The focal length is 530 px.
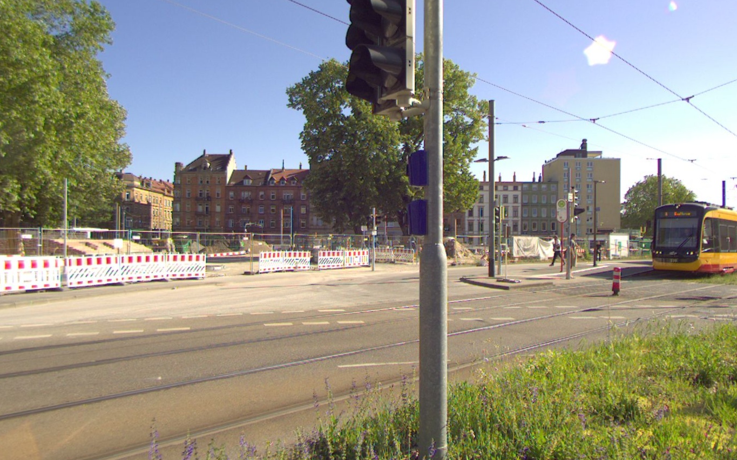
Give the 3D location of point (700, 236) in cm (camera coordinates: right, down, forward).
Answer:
(1527, 28, 2490)

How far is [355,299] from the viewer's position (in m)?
13.0

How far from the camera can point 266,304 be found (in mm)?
11860

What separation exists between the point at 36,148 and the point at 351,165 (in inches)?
1068

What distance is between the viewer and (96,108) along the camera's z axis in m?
32.3

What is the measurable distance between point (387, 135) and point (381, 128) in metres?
2.43

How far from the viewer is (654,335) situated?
24.0 feet

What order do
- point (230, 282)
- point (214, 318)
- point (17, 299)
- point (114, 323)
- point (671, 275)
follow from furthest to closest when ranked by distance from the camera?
point (671, 275) > point (230, 282) > point (17, 299) > point (214, 318) > point (114, 323)

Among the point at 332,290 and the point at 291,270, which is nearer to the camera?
the point at 332,290

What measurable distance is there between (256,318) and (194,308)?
2.00 metres

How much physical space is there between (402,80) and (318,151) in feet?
176

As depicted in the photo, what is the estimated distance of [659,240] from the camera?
84.1 ft

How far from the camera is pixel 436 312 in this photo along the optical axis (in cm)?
1094

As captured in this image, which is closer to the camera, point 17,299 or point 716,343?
point 716,343

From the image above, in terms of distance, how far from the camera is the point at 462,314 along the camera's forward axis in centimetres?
1073

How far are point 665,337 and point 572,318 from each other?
12.3 ft

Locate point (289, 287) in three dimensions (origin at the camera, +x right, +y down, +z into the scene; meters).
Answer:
(-2.53, 1.76, 16.95)

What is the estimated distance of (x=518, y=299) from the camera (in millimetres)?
13382

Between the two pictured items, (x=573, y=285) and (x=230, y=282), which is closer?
(x=573, y=285)

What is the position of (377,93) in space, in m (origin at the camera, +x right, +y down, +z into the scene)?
(0.05, -0.73, 2.96)

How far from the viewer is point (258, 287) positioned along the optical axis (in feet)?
54.3

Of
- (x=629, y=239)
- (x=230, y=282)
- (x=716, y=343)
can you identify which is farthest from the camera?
(x=629, y=239)

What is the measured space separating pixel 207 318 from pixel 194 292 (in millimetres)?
5748
